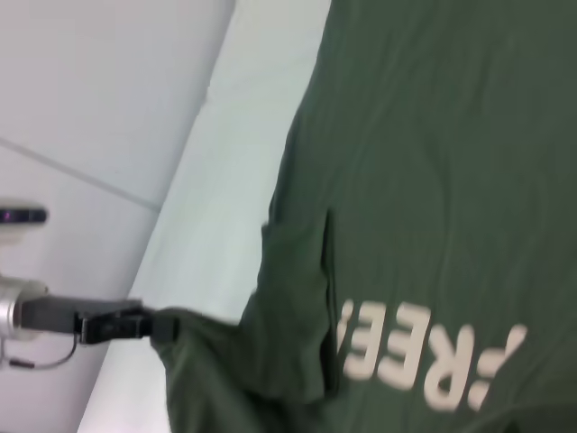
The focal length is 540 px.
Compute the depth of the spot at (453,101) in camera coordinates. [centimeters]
around 44.7 cm
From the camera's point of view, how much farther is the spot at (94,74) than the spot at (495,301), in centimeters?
around 55.1 cm
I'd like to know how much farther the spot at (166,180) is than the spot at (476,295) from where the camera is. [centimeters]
around 61.1 cm
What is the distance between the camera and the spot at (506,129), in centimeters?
around 39.2 cm
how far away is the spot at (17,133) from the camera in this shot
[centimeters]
around 84.7 cm
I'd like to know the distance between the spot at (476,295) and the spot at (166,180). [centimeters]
around 71.3 cm
